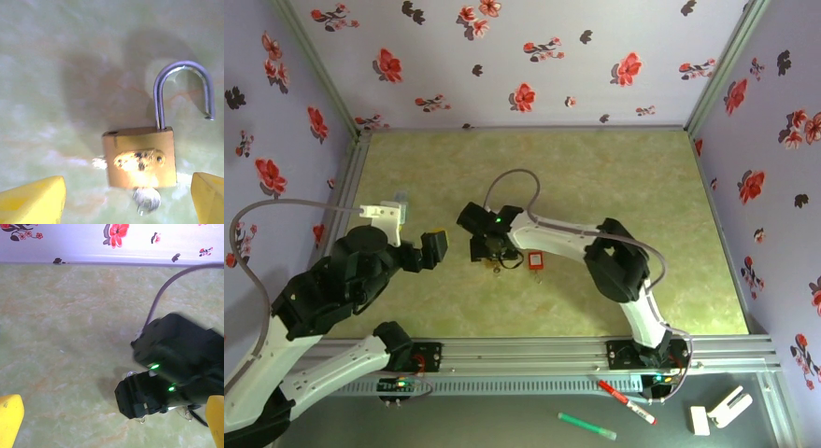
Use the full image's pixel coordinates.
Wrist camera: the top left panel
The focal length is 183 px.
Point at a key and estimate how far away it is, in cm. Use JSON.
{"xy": [146, 200], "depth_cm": 14.3}
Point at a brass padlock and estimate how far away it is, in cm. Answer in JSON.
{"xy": [140, 157], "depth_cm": 11.7}
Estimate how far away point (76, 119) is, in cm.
14.0
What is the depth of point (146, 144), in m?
0.117
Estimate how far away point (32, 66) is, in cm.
13.8
